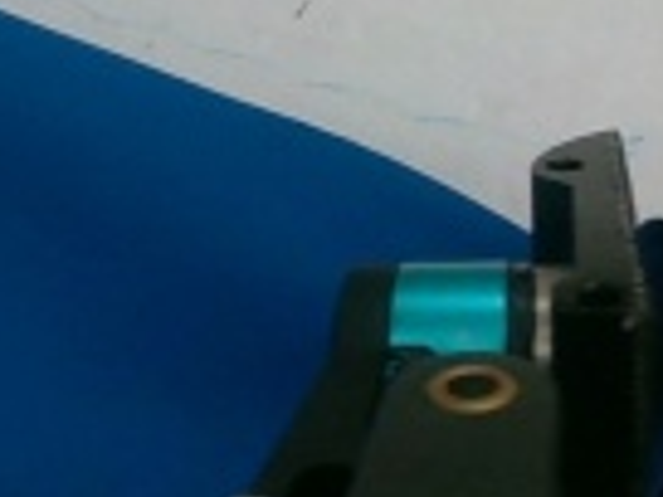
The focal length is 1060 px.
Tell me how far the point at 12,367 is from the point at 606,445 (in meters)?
0.087

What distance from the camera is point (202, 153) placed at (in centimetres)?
15.6

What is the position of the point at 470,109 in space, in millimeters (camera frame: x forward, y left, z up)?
(159, -21, 21)

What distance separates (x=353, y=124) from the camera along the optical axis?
16.3cm

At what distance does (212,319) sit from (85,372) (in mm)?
17

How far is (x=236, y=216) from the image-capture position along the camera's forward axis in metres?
0.147

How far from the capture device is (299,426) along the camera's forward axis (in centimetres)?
7.7

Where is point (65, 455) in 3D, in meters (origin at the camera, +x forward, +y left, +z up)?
(0.133, 0.030, -0.024)

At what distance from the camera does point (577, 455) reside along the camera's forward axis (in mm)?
81

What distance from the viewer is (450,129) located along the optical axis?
0.516ft

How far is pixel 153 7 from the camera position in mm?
187

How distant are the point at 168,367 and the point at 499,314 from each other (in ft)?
0.211

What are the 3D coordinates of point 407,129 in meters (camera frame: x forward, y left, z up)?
(0.159, -0.012, 0.018)

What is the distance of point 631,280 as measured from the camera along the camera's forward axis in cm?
8.2

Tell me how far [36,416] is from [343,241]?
0.042 metres

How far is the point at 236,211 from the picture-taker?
14.7 centimetres

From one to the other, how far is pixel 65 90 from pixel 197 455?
0.068 meters
